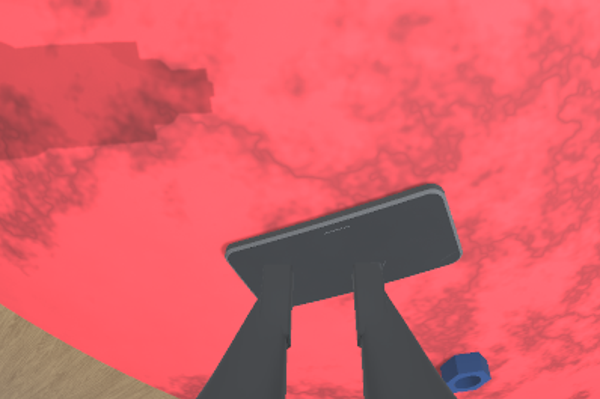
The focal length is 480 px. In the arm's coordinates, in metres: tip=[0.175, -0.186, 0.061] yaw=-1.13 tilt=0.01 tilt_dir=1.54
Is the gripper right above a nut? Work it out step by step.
Nut: pixel (466, 368)
Spot straight below the gripper: (322, 85)
Offset right in the image: about 0.121 m
Offset up in the image: about -0.258 m
Image right, in the arm's axes = (cos(yaw), sin(yaw)) = (cos(-1.13), sin(-1.13)) = (0.427, -0.904)
Image up, in the arm's axes = (-sin(yaw), cos(yaw)) = (0.904, 0.427)
Move = offset right * image right + offset up * image up = 0.121 * (0.427, -0.904) + (-0.258) * (0.904, 0.427) = (-0.182, -0.220) m
Goal = tip + move = (0.175, -0.186) + (-0.182, -0.220) = (-0.007, -0.406) m
Length of the move = sqrt((-0.182)^2 + (-0.220)^2) = 0.286 m
Lined up (within 0.02 m)? 0.286 >= 0.02, so no
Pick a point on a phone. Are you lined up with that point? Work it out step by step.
Phone: pixel (352, 237)
Spot straight below the gripper: (322, 85)
Offset right in the image: about 0.016 m
Offset up in the image: about -0.097 m
Image right, in the arm's axes = (cos(yaw), sin(yaw)) = (cos(-1.13), sin(-1.13)) = (0.427, -0.904)
Image up, in the arm's axes = (-sin(yaw), cos(yaw)) = (0.904, 0.427)
Move = offset right * image right + offset up * image up = 0.016 * (0.427, -0.904) + (-0.097) * (0.904, 0.427) = (-0.081, -0.056) m
Goal = tip + move = (0.175, -0.186) + (-0.081, -0.056) = (0.094, -0.242) m
Length of the move = sqrt((-0.081)^2 + (-0.056)^2) = 0.098 m
Lined up (within 0.02 m)? 0.098 >= 0.02, so no
